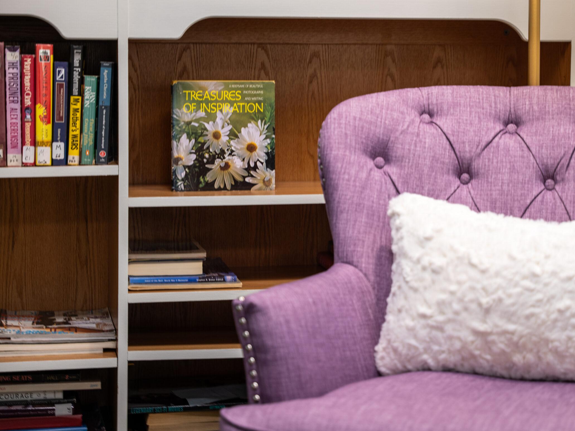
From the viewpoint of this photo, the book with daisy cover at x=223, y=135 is 236 cm away.
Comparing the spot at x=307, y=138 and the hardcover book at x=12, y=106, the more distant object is the spot at x=307, y=138.
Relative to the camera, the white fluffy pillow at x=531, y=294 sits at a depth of 173 cm.
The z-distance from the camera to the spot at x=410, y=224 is 183 cm.
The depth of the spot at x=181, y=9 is 229 cm.
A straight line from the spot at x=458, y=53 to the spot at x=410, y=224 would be 91 cm long.
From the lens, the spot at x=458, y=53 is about 264 cm away.
